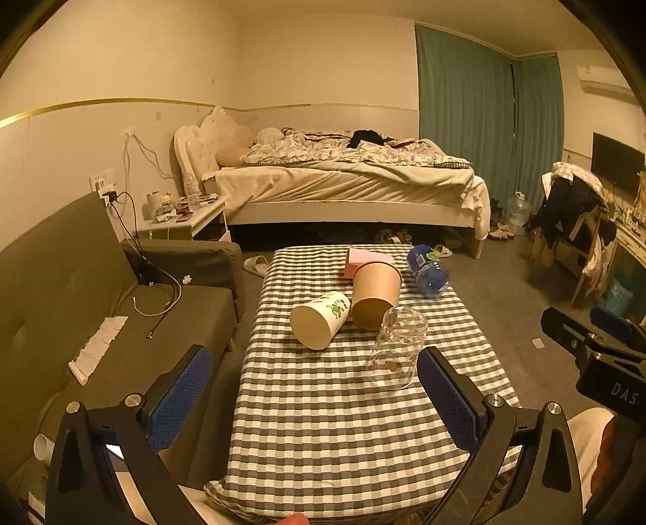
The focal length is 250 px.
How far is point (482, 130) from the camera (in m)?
2.287
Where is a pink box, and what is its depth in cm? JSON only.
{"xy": [355, 257], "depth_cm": 48.0}
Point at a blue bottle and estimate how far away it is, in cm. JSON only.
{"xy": [431, 276], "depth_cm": 44.0}
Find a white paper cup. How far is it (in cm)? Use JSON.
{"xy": [315, 321], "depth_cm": 33.8}
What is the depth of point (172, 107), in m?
1.153
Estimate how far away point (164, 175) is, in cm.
123.4
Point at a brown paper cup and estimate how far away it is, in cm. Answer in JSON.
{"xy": [378, 281], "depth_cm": 37.8}
